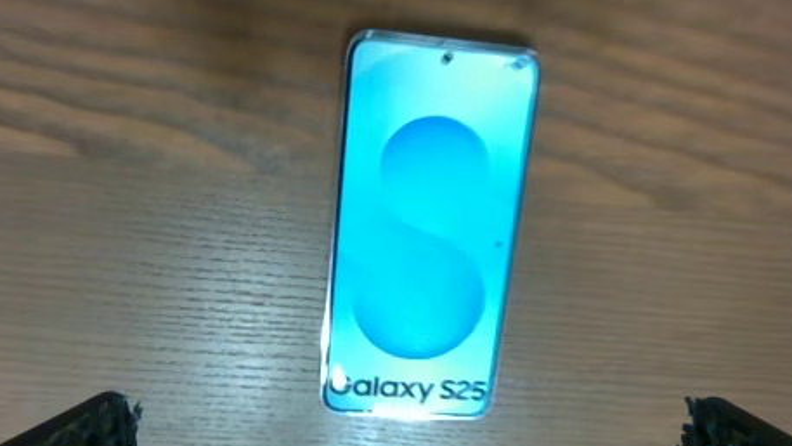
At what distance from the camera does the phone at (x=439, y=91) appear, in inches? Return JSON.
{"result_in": 7.8}
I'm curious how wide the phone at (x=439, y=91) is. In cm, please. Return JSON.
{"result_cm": 6.8}
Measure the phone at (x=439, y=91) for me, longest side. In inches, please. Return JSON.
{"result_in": 5.8}
